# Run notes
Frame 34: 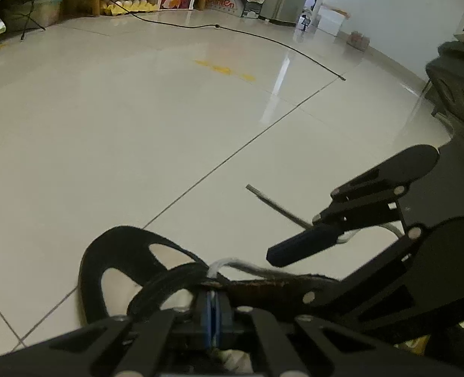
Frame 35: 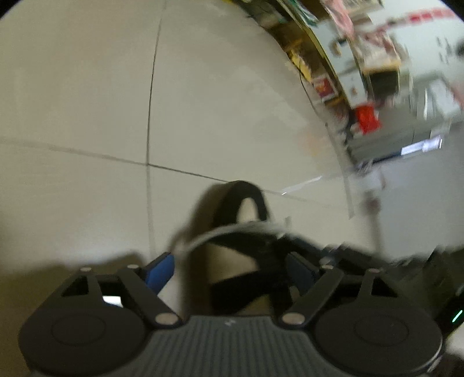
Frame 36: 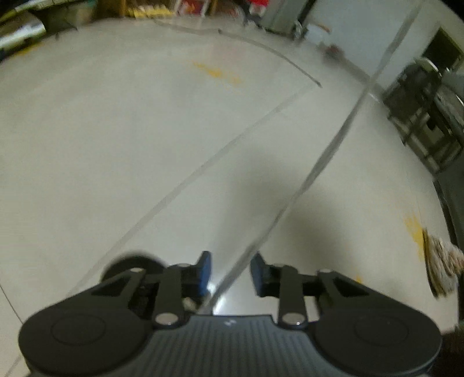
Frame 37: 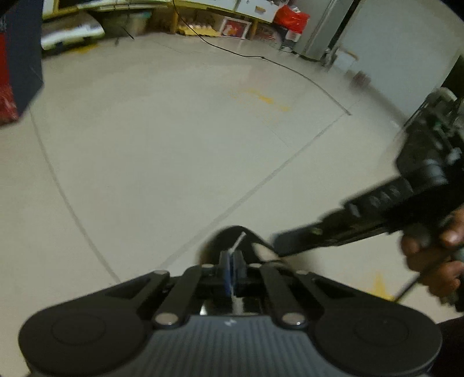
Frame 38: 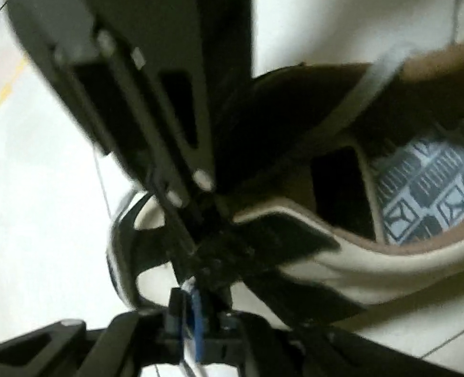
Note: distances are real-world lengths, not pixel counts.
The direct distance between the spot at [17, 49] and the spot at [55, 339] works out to 0.742 metres.
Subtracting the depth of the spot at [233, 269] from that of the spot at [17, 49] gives 0.474 metres.
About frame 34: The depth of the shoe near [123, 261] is 0.179 metres.
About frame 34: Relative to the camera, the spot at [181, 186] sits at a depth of 0.295 metres.
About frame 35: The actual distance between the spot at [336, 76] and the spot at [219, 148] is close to 1.373 metres.
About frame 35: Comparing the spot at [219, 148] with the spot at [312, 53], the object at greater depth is the spot at [312, 53].
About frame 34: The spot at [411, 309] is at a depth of 0.081 metres.
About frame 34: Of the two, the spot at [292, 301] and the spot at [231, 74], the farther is the spot at [231, 74].
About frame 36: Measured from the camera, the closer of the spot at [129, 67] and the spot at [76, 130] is the spot at [76, 130].
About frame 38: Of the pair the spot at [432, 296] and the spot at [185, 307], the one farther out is the spot at [432, 296].
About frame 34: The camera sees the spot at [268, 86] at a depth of 0.608 metres.
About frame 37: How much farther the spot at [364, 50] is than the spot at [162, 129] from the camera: 1.816 metres.
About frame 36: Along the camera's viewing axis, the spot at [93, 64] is 0.382 metres out.
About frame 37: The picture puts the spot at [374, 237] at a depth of 0.405 metres.
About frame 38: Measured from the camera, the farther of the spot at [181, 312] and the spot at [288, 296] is the spot at [288, 296].
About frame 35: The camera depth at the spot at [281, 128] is 0.523 metres.
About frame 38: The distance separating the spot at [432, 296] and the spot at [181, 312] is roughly 0.124 metres.
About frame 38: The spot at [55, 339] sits 0.078 metres from the camera.
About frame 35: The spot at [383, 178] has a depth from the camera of 2.991 metres.
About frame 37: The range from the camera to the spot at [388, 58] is 2.007 metres.
